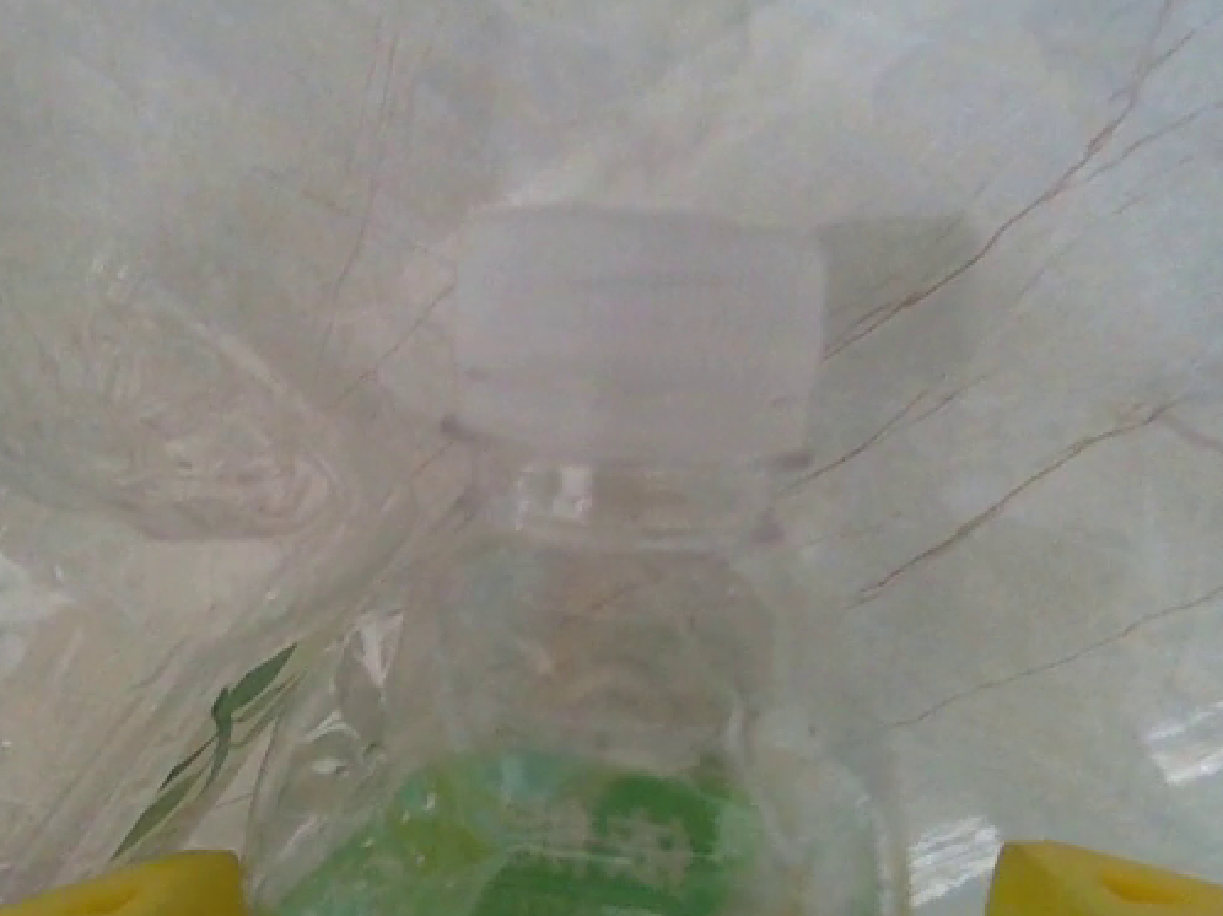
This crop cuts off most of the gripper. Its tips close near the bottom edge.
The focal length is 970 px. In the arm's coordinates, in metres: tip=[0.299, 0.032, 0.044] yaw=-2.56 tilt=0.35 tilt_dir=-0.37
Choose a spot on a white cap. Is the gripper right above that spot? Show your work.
White cap: at (639, 335)
Going straight down, the gripper lands at: (615, 897)
Gap right in the image ≈ -0.003 m
Gap up in the image ≈ 0.054 m
Image right, in the arm's axes = (cos(yaw), sin(yaw)) = (cos(-2.56), sin(-2.56)) = (-0.836, -0.549)
Image up, in the arm's axes = (-sin(yaw), cos(yaw)) = (0.549, -0.836)
Move = gap right × image right + gap up × image up = -0.003 × (-0.836, -0.549) + 0.054 × (0.549, -0.836) = (0.032, -0.043) m
Goal = tip + move = (0.299, 0.032) + (0.032, -0.043) = (0.331, -0.011) m
Length of the move = √(0.032² + (-0.043)²) = 0.054 m
Lined up (within 0.02 m)? 0.054 ≥ 0.02, so no
